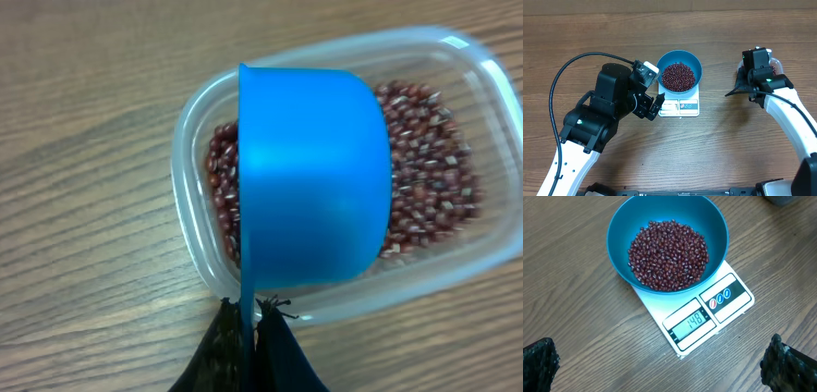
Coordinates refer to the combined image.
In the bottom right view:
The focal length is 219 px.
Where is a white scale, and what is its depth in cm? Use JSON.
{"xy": [706, 316], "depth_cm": 34.2}
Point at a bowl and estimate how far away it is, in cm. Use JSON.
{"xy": [624, 212], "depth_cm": 32.7}
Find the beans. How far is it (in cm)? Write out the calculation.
Pixel: (668, 254)
Edge pixels: (633, 240), (703, 272)
Apparent size = √((703 - 633)² + (272 - 240)²) = 77 px
True size ≈ 12.5 cm
Depth = focal length × true size / apparent size = 219 × 12.5 / 77 = 35.6 cm
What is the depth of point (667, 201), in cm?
34.9
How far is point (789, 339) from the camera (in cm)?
34.0
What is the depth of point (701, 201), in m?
0.327
